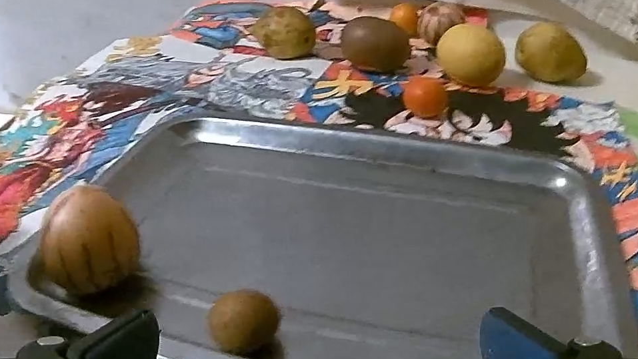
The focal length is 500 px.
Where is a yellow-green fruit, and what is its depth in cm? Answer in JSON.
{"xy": [548, 52], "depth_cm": 40.1}
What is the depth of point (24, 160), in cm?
35.3
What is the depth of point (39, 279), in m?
0.230
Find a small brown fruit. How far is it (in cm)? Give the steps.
Pixel: (245, 317)
Edges: (207, 321), (279, 321)
Apparent size = 279 - 207 = 72 px
Actual size ~ 2.9 cm
Distance from the camera = focal length * actual size / apparent size = 500 * 2.9 / 72 = 20.1 cm
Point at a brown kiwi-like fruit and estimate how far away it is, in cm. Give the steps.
Pixel: (374, 43)
Edges: (340, 37), (410, 51)
Apparent size = sqrt((410 - 340)**2 + (51 - 37)**2) = 71 px
Actual size ~ 6.4 cm
Distance from the camera = focal length * actual size / apparent size = 500 * 6.4 / 71 = 45.1 cm
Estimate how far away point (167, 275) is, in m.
0.248
